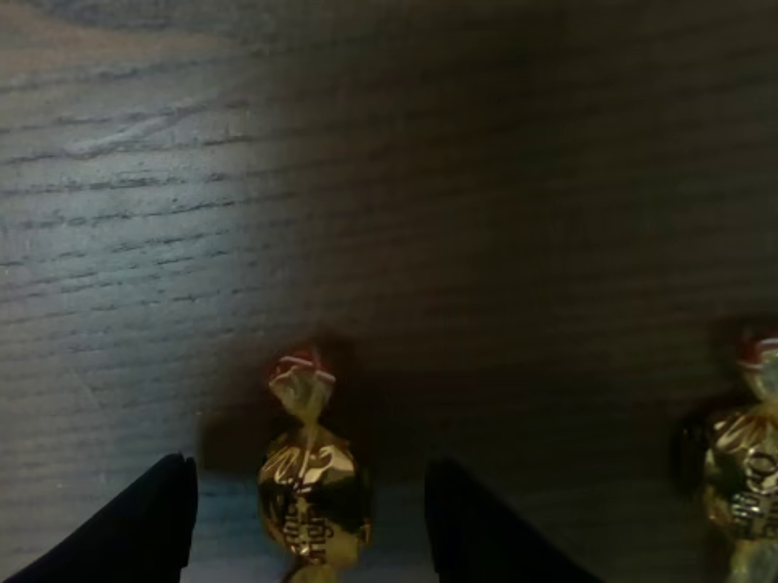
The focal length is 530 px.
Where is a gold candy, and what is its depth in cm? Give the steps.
Location: (313, 485)
Opposite edges: (263, 464), (357, 464)
Span in the image = 357 - 263 = 94 px
Physical span ~ 1.6 cm
Distance = focal length * physical span / span in the image = 530 * 1.6 / 94 = 9.0 cm
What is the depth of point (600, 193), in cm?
9.4
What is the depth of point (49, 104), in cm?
9.0
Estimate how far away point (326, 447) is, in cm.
9.1
